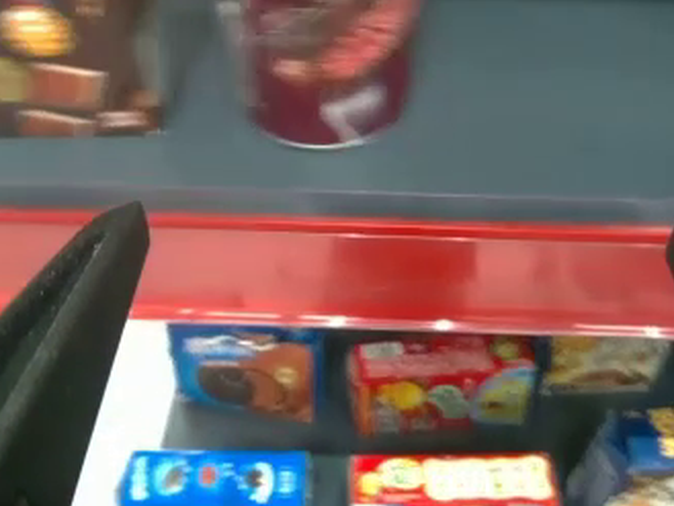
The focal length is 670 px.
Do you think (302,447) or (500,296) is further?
(302,447)

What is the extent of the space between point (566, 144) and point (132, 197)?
0.516 feet

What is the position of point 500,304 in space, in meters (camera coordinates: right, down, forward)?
(0.057, 0.018, 0.232)

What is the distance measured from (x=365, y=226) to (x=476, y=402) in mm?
375

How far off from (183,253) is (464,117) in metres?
0.116

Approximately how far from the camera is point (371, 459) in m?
0.487

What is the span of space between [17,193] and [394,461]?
0.338 metres

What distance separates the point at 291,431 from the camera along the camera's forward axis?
23.12 inches

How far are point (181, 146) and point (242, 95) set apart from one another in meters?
0.036

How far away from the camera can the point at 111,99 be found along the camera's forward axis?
0.792ft

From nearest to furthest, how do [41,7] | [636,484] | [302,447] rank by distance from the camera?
[41,7]
[636,484]
[302,447]

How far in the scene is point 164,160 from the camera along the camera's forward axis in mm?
244

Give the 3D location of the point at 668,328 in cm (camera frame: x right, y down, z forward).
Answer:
(11.7, 2.7, 23.1)

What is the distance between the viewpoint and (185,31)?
0.302 m

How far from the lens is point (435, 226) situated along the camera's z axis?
222 millimetres

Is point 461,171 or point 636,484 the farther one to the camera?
point 636,484

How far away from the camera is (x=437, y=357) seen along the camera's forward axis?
1.772 feet

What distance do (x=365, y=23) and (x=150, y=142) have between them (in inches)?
3.64

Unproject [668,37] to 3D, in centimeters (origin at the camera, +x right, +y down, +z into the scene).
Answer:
(14.5, -9.4, 28.8)

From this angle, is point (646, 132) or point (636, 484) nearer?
point (646, 132)

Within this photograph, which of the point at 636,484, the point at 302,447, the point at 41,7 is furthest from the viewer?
the point at 302,447

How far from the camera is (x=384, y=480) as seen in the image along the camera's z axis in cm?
47.5

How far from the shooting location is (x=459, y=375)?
0.533m
